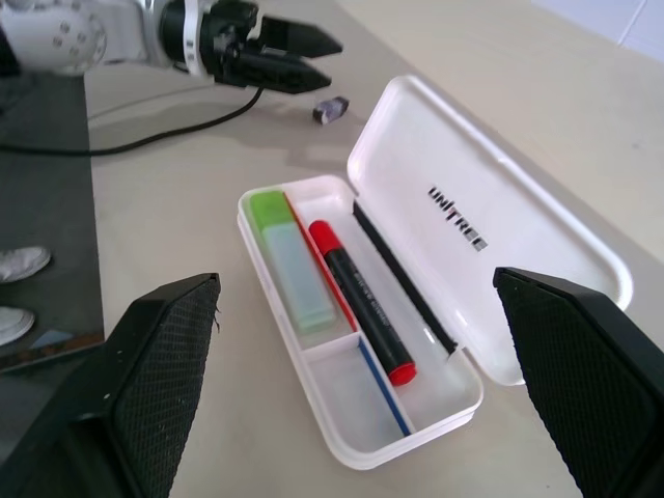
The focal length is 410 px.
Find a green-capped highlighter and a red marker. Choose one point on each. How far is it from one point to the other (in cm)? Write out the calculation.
Green-capped highlighter: pixel (292, 254), depth ≈ 26.8 cm
Red marker: pixel (363, 306), depth ≈ 24.4 cm
Difference across the image ≈ 5.4 cm
Depth difference = 26.8 − 24.4 = 2.4 cm
Straight-line distance = √(difference across the image² + depth difference²) = √(5.4² + 2.4²) = 5.9 cm
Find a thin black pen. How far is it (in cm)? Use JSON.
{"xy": [400, 280], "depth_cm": 26.9}
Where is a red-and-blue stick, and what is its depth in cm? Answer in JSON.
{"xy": [385, 391], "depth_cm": 21.8}
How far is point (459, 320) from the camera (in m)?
0.246
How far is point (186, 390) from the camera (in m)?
0.078
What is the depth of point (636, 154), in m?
0.422
